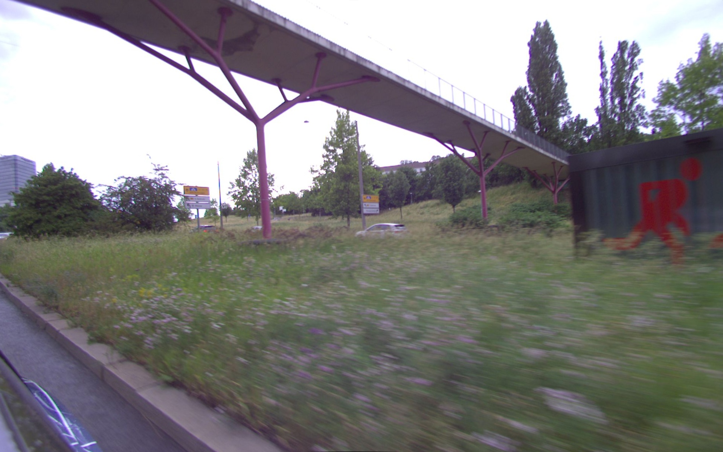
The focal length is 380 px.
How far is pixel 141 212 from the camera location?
84.2ft

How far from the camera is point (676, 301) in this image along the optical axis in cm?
359

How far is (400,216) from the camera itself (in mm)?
65082

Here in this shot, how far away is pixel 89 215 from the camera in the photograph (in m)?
24.5

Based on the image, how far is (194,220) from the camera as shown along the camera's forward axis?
28.5 m

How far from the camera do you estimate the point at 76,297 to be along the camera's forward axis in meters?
7.00

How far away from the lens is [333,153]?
40121 millimetres

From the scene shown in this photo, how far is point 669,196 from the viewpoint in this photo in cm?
737

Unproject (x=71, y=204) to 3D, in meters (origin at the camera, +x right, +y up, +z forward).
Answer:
(-17.78, 1.24, 23.50)

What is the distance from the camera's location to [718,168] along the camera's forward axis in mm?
6895

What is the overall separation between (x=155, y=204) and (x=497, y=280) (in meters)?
27.1

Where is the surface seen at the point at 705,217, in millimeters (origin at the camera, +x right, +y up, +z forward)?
(6587, 124, 7090)

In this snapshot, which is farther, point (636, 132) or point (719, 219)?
point (636, 132)

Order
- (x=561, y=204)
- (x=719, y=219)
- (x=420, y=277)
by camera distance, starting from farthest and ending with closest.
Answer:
(x=561, y=204) → (x=719, y=219) → (x=420, y=277)

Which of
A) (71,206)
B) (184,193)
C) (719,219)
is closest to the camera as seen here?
(719,219)

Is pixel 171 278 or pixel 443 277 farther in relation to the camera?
pixel 171 278

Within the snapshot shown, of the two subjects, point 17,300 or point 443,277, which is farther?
point 17,300

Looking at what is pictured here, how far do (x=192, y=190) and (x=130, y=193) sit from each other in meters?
5.11

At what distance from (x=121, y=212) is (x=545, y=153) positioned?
35103 millimetres

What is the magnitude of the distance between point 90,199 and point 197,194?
290 inches

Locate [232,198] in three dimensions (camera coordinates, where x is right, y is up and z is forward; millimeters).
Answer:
(-17566, 3644, 53394)

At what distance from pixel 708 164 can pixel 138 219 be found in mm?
28325

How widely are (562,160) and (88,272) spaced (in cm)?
4162
